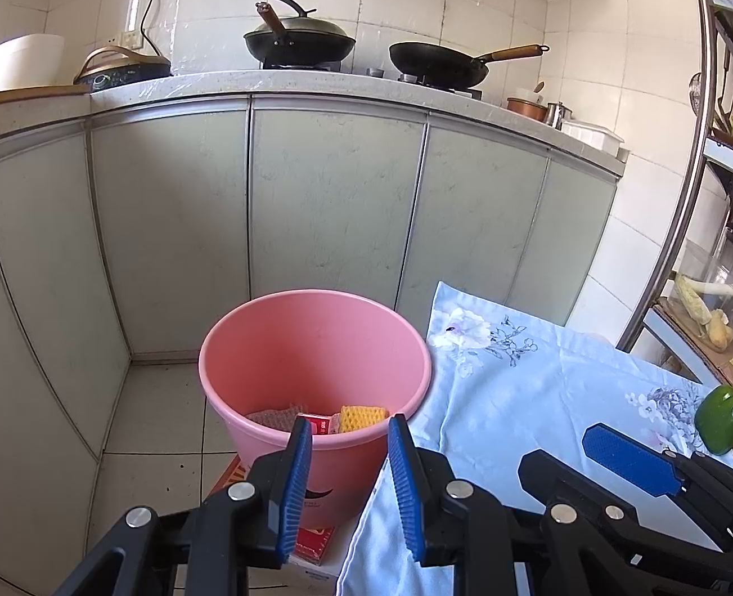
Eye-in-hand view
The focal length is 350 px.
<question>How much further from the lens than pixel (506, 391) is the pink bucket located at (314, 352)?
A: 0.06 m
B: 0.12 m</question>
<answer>B</answer>
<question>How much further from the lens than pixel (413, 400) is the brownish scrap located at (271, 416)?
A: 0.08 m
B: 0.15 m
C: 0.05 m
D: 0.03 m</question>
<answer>B</answer>
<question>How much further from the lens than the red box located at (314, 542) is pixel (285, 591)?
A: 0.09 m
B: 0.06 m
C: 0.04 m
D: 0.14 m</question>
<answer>A</answer>
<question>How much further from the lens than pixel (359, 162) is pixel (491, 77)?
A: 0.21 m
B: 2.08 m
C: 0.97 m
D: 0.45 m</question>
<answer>D</answer>
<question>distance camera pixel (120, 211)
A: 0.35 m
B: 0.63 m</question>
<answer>B</answer>
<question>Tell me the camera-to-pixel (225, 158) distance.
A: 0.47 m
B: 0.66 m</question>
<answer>B</answer>
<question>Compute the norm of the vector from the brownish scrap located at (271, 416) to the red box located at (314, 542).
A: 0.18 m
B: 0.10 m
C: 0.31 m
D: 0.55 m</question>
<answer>A</answer>
